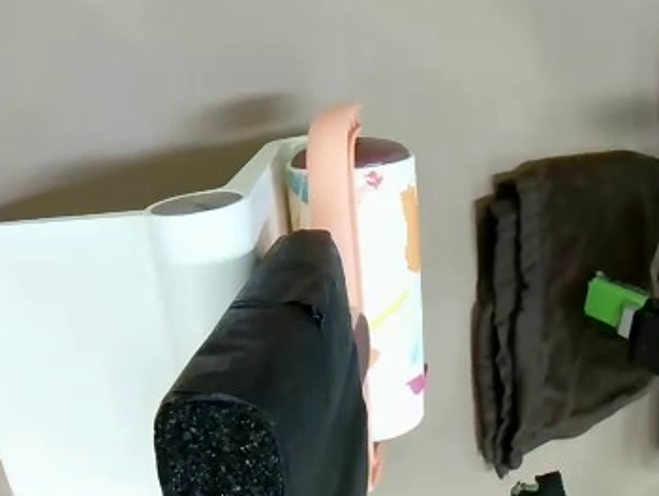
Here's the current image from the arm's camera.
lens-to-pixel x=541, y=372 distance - 35.7 centimeters
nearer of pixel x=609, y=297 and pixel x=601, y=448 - pixel x=609, y=297
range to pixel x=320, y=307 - 13.4 centimeters
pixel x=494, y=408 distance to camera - 35.5 centimeters
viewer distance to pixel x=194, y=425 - 9.7 centimeters
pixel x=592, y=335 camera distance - 38.3 centimeters
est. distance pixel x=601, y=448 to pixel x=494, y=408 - 15.0 centimeters
